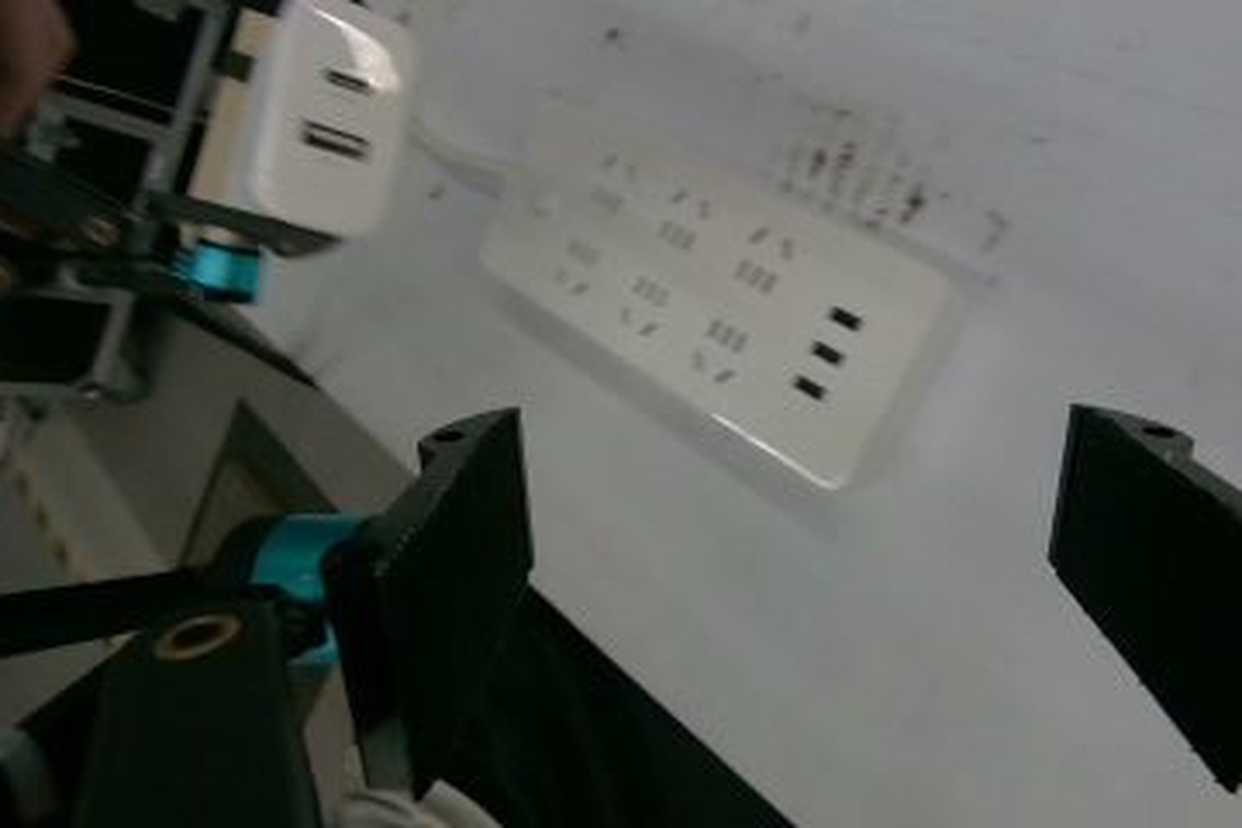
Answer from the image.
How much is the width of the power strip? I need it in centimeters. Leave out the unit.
8.5
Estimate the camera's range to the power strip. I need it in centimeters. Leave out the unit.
28.3
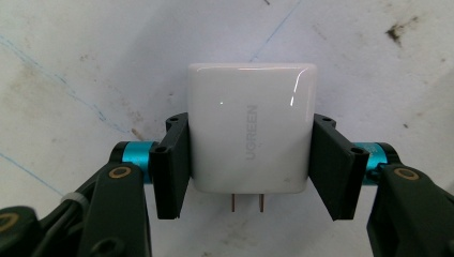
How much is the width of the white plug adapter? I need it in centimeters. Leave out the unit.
4.1
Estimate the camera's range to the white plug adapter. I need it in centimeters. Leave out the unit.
7.5
